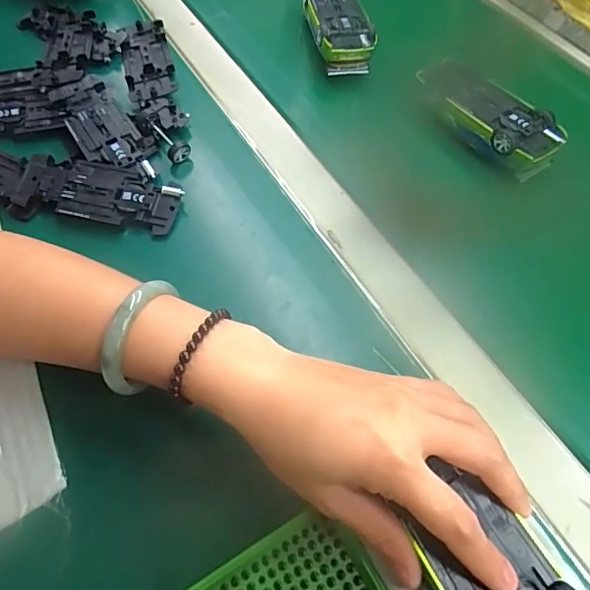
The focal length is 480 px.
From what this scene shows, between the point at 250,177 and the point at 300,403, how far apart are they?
21.8 centimetres

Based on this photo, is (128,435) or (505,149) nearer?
(128,435)

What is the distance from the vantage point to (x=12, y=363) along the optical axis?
0.992 ft

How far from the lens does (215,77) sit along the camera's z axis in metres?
0.443

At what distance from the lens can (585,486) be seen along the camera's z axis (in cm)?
31.0

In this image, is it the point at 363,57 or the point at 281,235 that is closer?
the point at 281,235

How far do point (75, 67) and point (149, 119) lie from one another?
0.099 metres

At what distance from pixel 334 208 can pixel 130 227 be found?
0.527ft

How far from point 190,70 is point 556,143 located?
33.2 cm

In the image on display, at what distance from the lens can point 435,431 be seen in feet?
0.772

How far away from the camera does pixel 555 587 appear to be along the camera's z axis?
0.804ft

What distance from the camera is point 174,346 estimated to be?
0.248 metres

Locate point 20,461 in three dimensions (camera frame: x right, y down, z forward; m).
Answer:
(-0.163, 0.095, 0.291)

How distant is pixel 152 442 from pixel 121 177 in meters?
0.197

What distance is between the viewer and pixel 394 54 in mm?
672

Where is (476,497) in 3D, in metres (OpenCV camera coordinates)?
(0.087, 0.096, 0.259)

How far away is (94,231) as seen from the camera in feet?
1.174

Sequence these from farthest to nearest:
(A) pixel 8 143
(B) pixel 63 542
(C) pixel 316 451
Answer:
1. (A) pixel 8 143
2. (B) pixel 63 542
3. (C) pixel 316 451

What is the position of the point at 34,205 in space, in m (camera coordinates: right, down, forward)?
(-0.204, -0.071, 0.355)

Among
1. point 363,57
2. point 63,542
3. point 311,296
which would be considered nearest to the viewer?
point 63,542

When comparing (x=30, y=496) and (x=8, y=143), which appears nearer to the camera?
(x=30, y=496)

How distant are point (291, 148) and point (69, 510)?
0.300 m

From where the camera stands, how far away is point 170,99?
1.337ft
